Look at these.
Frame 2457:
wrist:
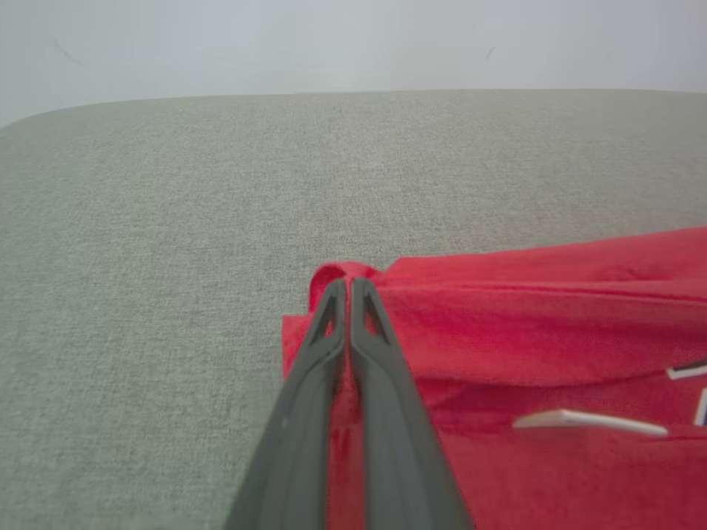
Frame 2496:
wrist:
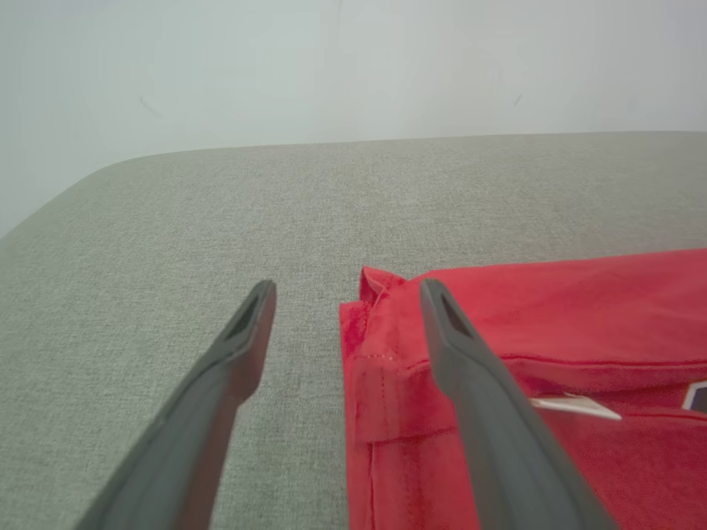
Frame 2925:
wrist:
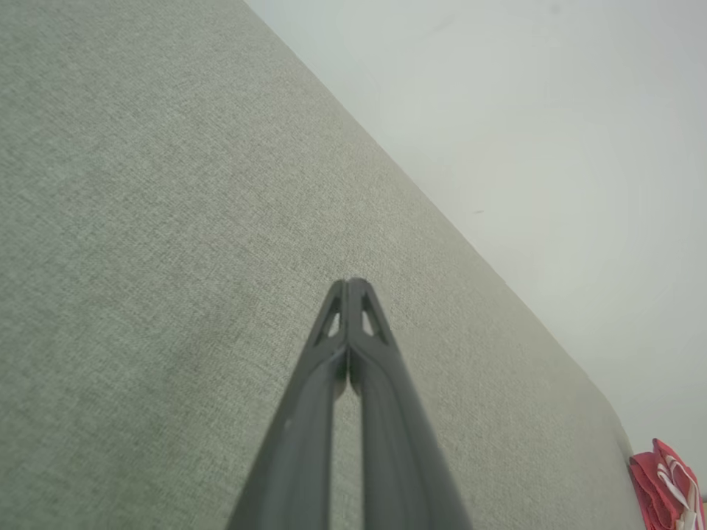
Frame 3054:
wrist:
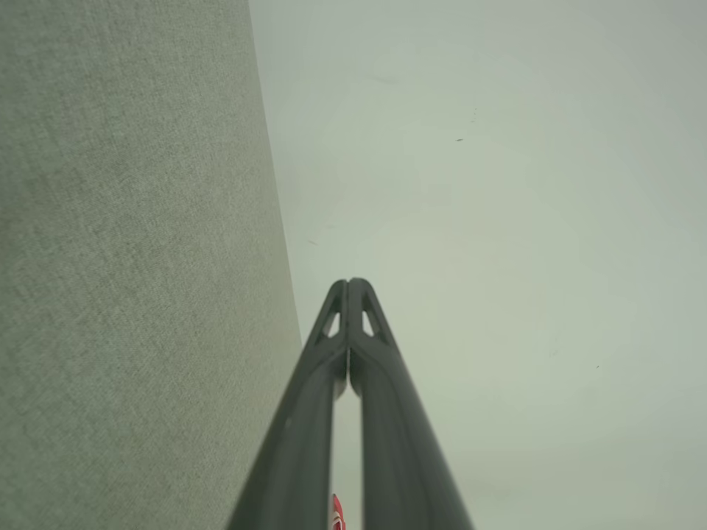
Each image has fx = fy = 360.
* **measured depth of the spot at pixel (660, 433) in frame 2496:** 13 centimeters.
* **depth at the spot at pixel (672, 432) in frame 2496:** 13 centimeters.
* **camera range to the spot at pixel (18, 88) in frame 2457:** 48 centimeters.
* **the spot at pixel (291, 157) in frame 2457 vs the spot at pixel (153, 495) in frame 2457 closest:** The spot at pixel (153, 495) in frame 2457.
